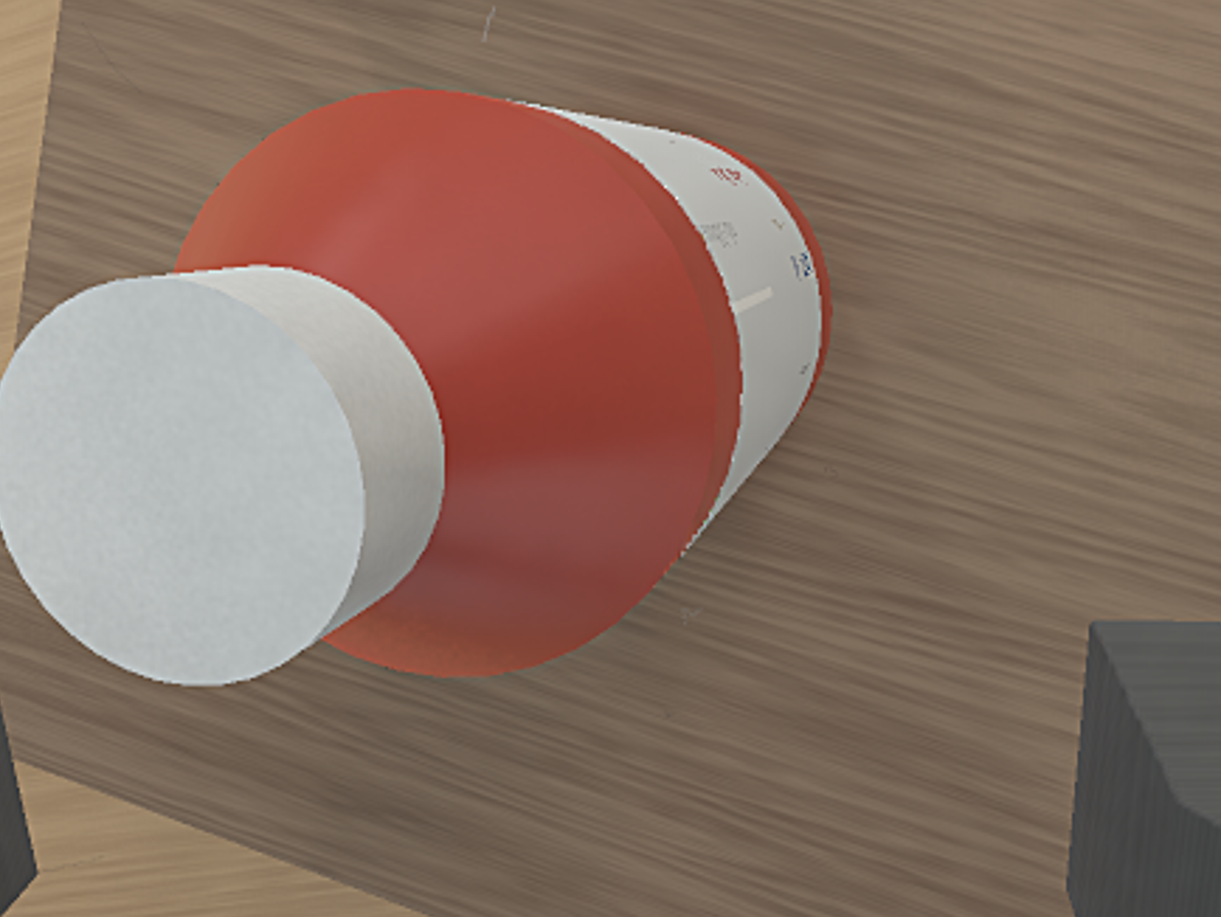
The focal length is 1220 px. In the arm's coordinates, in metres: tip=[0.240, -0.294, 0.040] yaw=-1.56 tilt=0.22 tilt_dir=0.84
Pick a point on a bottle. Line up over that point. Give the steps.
Bottle: at (412, 395)
Going straight down, the gripper lands at: (795, 432)
Offset right in the picture ≈ -0.010 m
Offset up in the picture ≈ 0.026 m
Picture right, in the arm's axes = (cos(yaw), sin(yaw)) = (cos(-1.56), sin(-1.56)) = (0.011, -1.000)
Picture up, in the arm's axes = (-sin(yaw), cos(yaw)) = (1.000, 0.011)
Move = offset right × picture right + offset up × picture up = -0.010 × (0.011, -1.000) + 0.026 × (1.000, 0.011) = (0.026, 0.010) m
Target = tip + move = (0.240, -0.294) + (0.026, 0.010) = (0.266, -0.284) m
Distance to move = √(0.026² + 0.010²) = 0.028 m
Already lined up (within 0.02 m)? 0.028 ≥ 0.02, so no
